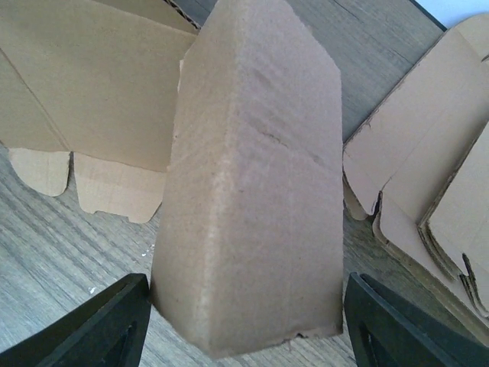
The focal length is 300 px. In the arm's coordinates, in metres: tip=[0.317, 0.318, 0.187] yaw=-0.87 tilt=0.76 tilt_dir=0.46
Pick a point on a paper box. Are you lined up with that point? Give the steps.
Paper box: pixel (247, 278)
Going straight down, the gripper lands at: (247, 291)
Offset right in the image ≈ -0.008 m
Offset up in the image ≈ 0.004 m
Image right, in the arm's axes = (cos(yaw), sin(yaw)) = (cos(-0.87), sin(-0.87)) = (0.645, -0.764)
Image up, in the arm's axes = (-sin(yaw), cos(yaw)) = (0.764, 0.645)
Move = offset right × image right + offset up × image up = -0.008 × (0.645, -0.764) + 0.004 × (0.764, 0.645) = (-0.002, 0.009) m
New position = tip + move = (0.317, 0.318) + (-0.002, 0.009) = (0.315, 0.327) m
Length of the move = √((-0.002)² + 0.009²) = 0.009 m
Lined up (within 0.02 m)? 0.009 < 0.02, so yes
